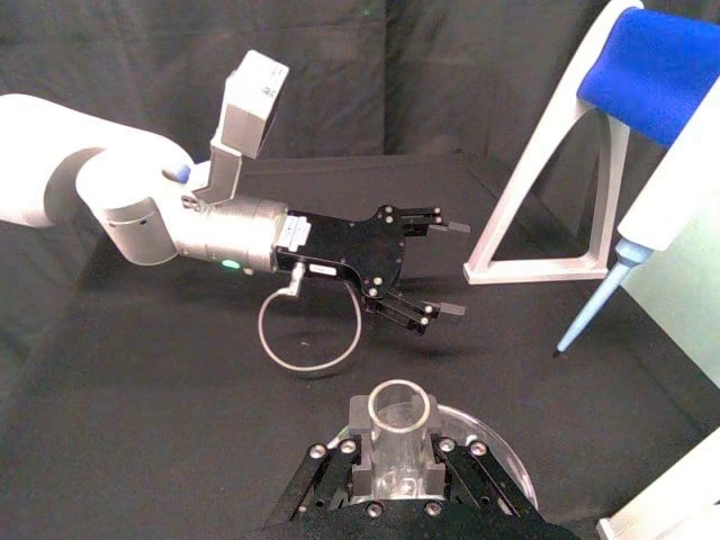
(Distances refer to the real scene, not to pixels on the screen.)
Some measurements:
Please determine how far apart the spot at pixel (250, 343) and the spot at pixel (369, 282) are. ~6 inches
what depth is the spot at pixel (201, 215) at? ~13 inches
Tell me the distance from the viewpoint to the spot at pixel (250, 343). ~16 inches
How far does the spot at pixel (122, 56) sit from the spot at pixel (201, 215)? ~18 inches
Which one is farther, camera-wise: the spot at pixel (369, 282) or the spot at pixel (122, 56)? the spot at pixel (122, 56)
